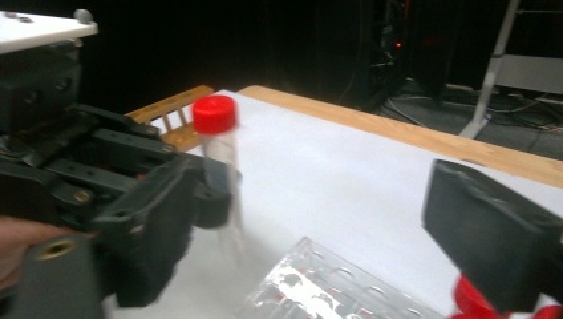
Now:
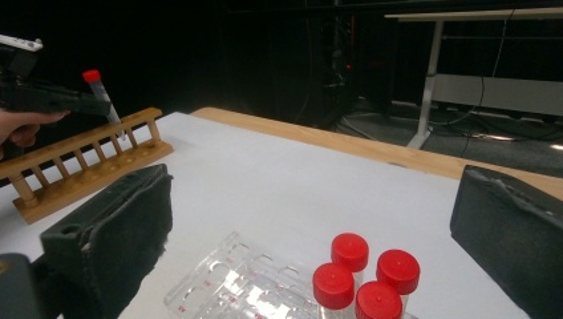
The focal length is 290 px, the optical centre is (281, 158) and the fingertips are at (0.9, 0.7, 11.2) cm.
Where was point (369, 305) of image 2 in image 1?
out of view
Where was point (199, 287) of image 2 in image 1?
[272, 300]
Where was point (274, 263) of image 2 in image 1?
[354, 279]
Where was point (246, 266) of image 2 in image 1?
[322, 279]
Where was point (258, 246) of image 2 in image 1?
[333, 257]
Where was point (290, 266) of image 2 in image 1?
[372, 285]
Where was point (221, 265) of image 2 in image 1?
[293, 275]
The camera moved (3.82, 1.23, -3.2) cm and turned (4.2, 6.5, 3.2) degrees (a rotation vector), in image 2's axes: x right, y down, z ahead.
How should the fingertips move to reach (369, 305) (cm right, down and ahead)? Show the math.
Match in image 1: out of view, so can't triangulate
Depth ≈ 13.1 cm
Right of the camera = (x - centre x) · depth / focal length = (369 - 281) · 13.1 / 290 = 4.0 cm
Down from the camera = (y - centre y) · depth / focal length = (305 - 158) · 13.1 / 290 = 6.6 cm
Offset = (right, down, depth) - fingertips = (4.0, 6.6, 13.1) - (0.9, 0.7, 11.2) = (3.1, 5.9, 1.9) cm
Would the fingertips close on that exact spot? no
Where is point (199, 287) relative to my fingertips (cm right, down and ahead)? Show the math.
Match in image 1: (272, 300)
Lens distortion: small
Corrected for the turn = (272, 300) rotated by (-4.2, -6.5, -3.2) degrees = (247, 330)
Shift in x = 247 - 199 = 48 px
Pixels from centre = 247 - 281 = -34 px
Depth = (focal length · move right - pixels from centre · move ahead) / shift = (290 · 3.82 - (-34) · (-3.2)) / 48 = (1107.8 - 108.8) / 48 = 999 / 48 = 20.8 cm
Right of the camera = (x - centre x) · depth / focal length = (199 - 281) · 20.8 / 290 = -5.9 cm
Down from the camera = (y - centre y) · depth / focal length = (287 - 158) · 20.8 / 290 = 9.3 cm
Offset = (right, down, depth) - fingertips = (-5.9, 9.3, 20.8) - (0.9, 0.7, 11.2) = (-6.8, 8.6, 9.6) cm
Would the fingertips close on that exact spot? no
